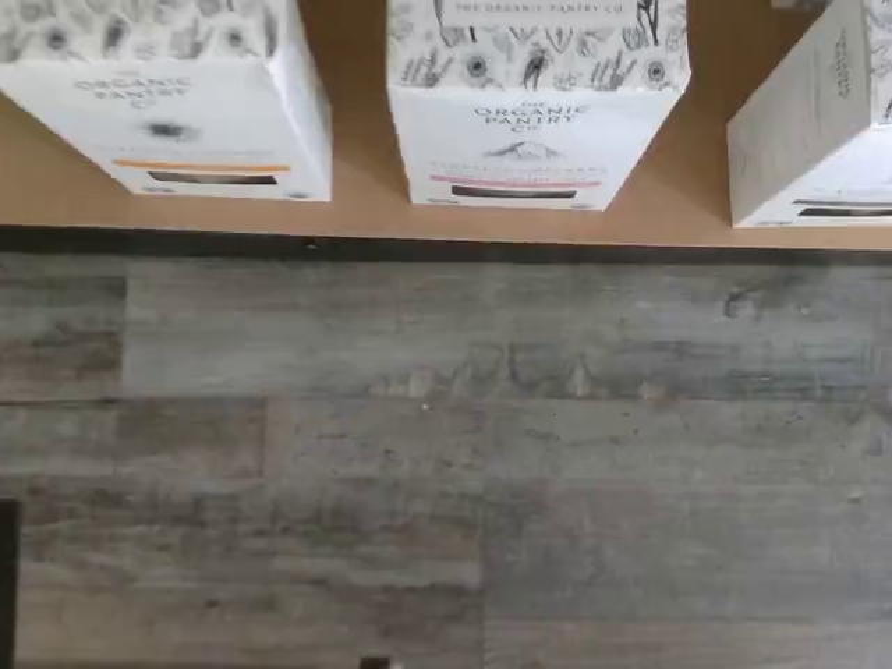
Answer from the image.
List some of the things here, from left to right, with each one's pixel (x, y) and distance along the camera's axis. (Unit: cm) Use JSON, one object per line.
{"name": "white patterned box", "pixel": [191, 98], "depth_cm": 36.6}
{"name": "white patterned box", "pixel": [494, 103], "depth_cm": 34.6}
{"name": "white patterned box", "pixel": [813, 145], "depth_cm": 39.0}

